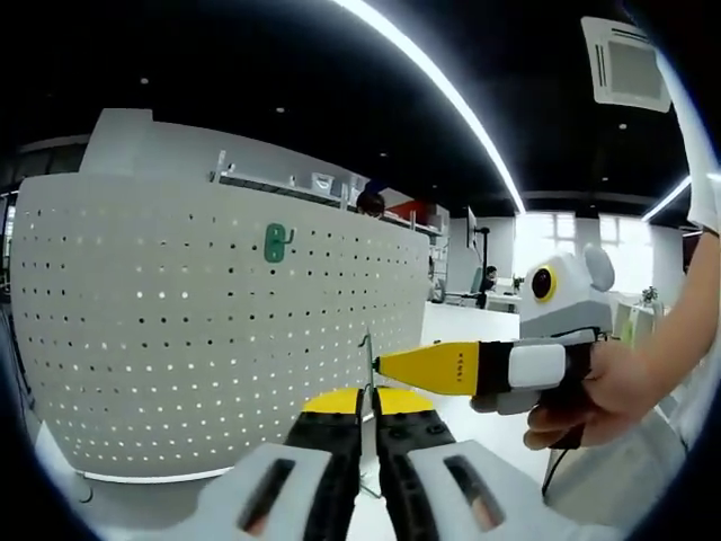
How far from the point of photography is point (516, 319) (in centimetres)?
143.9

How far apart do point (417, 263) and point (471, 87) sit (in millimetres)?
2424

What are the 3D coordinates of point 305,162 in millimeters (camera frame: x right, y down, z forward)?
(-801, -1554, 2946)

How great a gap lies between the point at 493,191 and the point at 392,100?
3052 mm

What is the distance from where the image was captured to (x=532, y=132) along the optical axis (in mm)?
2090

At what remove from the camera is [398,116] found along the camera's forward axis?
2277mm

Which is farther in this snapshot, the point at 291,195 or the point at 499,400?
the point at 291,195

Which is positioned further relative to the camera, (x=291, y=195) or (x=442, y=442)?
(x=291, y=195)

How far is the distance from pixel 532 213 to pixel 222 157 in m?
5.937

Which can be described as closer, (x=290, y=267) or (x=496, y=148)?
(x=290, y=267)

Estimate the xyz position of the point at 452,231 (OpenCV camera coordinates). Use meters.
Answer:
(2.013, -1.017, 5.130)

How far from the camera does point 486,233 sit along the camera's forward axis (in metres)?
1.995

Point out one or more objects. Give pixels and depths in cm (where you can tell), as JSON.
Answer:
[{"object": "pegboard", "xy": [231, 327], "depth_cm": 22.6}, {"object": "white table", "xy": [158, 502]}]

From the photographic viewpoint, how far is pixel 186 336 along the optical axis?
0.619 feet

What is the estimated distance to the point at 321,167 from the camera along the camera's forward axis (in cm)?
313.2

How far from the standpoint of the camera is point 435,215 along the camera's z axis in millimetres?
4629

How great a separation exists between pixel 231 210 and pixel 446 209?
544.5 centimetres

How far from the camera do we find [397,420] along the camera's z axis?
72 millimetres
